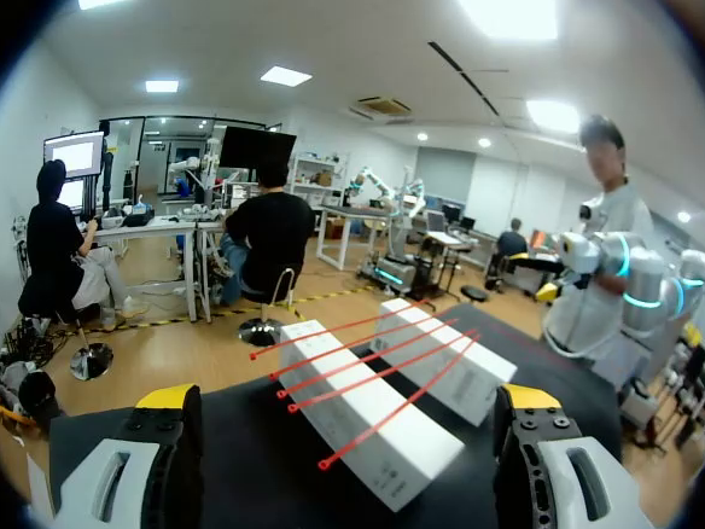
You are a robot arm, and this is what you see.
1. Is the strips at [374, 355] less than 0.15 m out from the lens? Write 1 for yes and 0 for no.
0
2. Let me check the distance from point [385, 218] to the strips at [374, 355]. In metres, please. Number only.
3.076
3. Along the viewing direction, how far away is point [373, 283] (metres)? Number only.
3.120
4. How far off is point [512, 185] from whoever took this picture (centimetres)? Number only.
427.7
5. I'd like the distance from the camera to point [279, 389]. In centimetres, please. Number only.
36.4
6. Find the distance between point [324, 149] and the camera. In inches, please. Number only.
189.0
